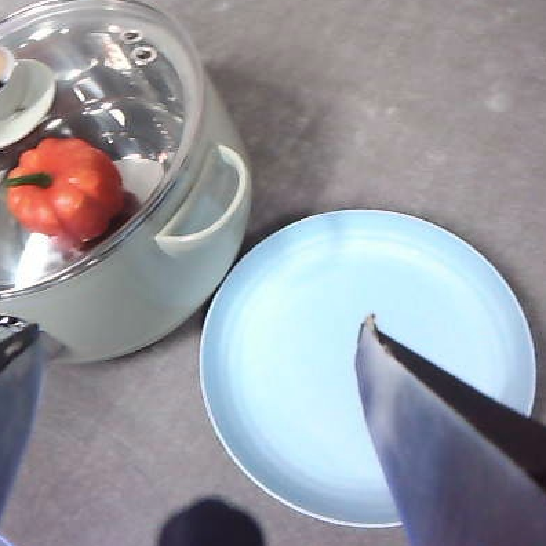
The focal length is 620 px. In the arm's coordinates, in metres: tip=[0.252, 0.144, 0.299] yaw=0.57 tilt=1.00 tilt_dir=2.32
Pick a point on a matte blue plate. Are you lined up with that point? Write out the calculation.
Matte blue plate: pixel (301, 353)
Where the gripper would land if it went straight down: (323, 538)
Error right in the picture ≈ -0.002 m
Error up in the picture ≈ 0.110 m
Picture right, in the arm's axes = (cos(yaw), sin(yaw)) = (cos(0.57), sin(0.57)) = (0.842, 0.540)
Picture up, in the arm's axes = (-sin(yaw), cos(yaw)) = (-0.540, 0.842)
Move = error right × picture right + error up × picture up = -0.002 × (0.842, 0.540) + 0.110 × (-0.540, 0.842) = (-0.061, 0.092) m
Goal = tip + move = (0.252, 0.144) + (-0.061, 0.092) = (0.191, 0.236) m
Distance to move = √((-0.061)² + 0.092²) = 0.110 m
Lined up (within 0.02 m)? 0.110 ≥ 0.02, so no
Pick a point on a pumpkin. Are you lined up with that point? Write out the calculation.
Pumpkin: pixel (66, 189)
Where the gripper would land if it went straight down: (323, 538)
Error right in the picture ≈ -0.137 m
Error up in the picture ≈ 0.195 m
Picture right, in the arm's axes = (cos(yaw), sin(yaw)) = (cos(0.57), sin(0.57)) = (0.842, 0.540)
Picture up, in the arm's axes = (-sin(yaw), cos(yaw)) = (-0.540, 0.842)
Move = error right × picture right + error up × picture up = -0.137 × (0.842, 0.540) + 0.195 × (-0.540, 0.842) = (-0.221, 0.090) m
Goal = tip + move = (0.252, 0.144) + (-0.221, 0.090) = (0.031, 0.234) m
Distance to move = √((-0.221)² + 0.090²) = 0.239 m
Lined up (within 0.02 m)? 0.239 ≥ 0.02, so no
